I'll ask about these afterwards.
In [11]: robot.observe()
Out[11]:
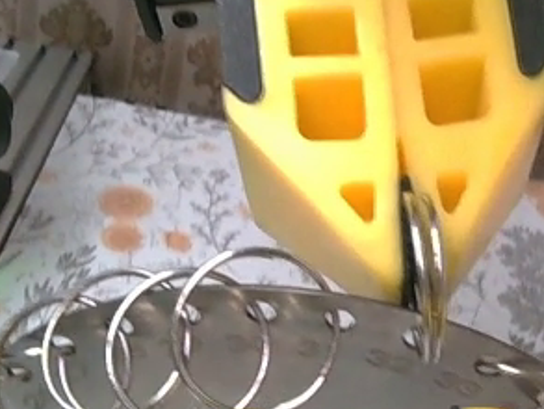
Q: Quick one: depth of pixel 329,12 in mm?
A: 110 millimeters
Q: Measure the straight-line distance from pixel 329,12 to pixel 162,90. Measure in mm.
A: 665 millimeters
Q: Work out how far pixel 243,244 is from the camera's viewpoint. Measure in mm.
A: 554 millimeters
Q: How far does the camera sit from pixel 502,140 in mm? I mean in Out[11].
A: 104 millimeters
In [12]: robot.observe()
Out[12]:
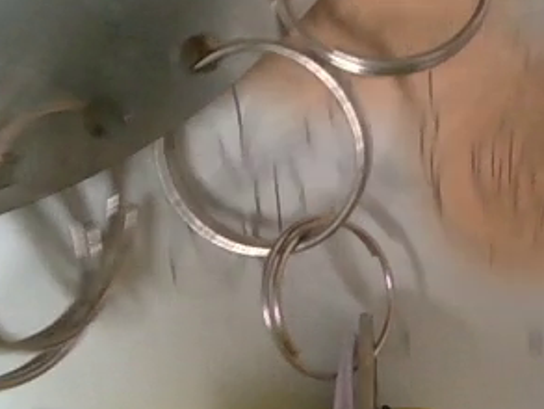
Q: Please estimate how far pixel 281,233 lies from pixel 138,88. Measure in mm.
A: 24 millimeters
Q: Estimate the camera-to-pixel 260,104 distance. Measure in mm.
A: 83 millimeters
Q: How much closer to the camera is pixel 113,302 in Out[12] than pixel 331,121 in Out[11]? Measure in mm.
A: 28 millimeters
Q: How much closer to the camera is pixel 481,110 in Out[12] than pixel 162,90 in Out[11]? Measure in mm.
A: 669 millimeters
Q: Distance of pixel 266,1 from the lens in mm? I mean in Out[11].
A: 111 millimeters
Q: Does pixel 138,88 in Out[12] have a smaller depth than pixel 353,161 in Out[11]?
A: yes
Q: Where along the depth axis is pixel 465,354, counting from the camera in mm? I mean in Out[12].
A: 98 millimeters
